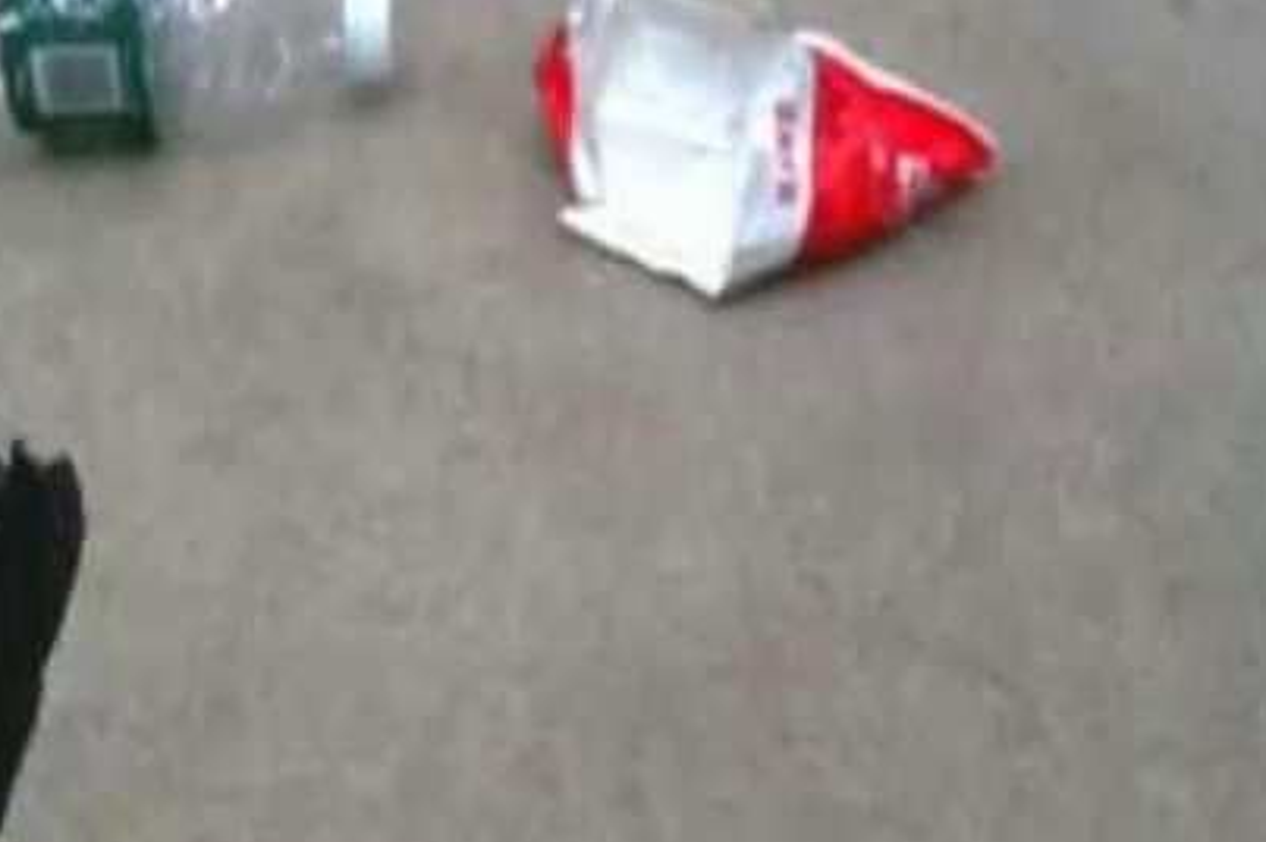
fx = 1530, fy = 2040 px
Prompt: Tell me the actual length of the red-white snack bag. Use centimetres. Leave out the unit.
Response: 13.4

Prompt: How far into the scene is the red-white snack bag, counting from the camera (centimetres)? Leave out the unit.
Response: 51.7

